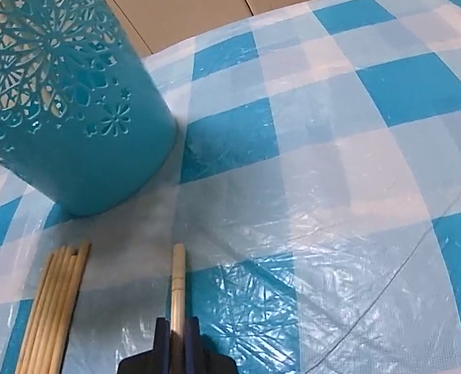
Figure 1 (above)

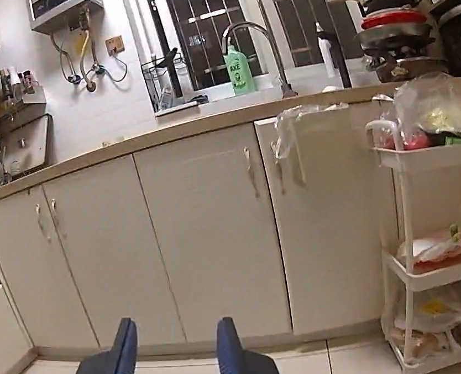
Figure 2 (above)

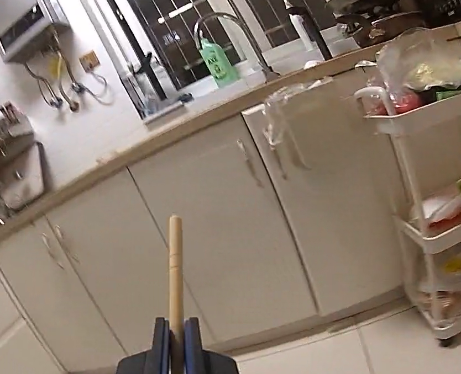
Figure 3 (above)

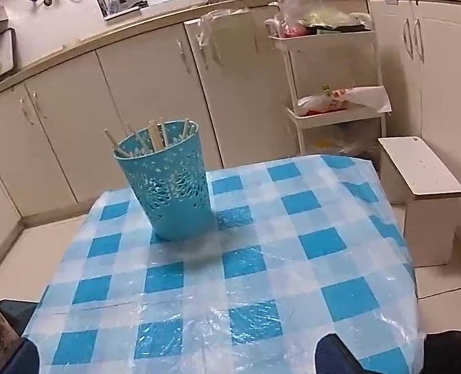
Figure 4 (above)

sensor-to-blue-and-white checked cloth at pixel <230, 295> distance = 40.5 centimetres
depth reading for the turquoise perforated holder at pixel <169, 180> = 47.5 centimetres
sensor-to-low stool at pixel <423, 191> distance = 80.4 centimetres
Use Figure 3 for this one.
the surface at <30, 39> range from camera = 129.1 centimetres
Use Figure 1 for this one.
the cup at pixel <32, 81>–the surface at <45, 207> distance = 13.5 centimetres
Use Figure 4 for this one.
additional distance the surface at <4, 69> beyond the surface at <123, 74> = 28.4 centimetres
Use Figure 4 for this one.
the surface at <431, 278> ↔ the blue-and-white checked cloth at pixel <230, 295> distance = 78.2 centimetres
